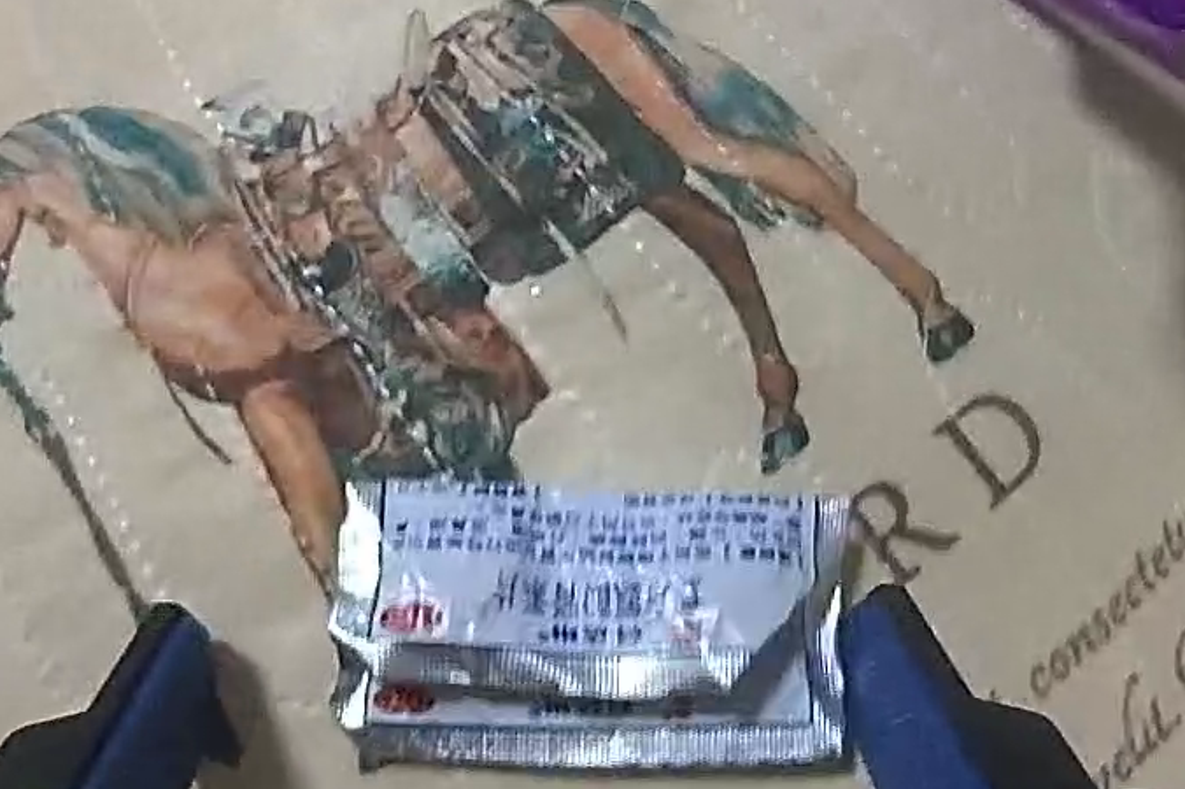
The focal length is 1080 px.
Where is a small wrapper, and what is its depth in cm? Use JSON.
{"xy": [505, 626], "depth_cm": 11.1}
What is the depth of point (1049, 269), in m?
0.14
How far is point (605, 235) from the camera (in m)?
0.14
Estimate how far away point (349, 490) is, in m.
0.12
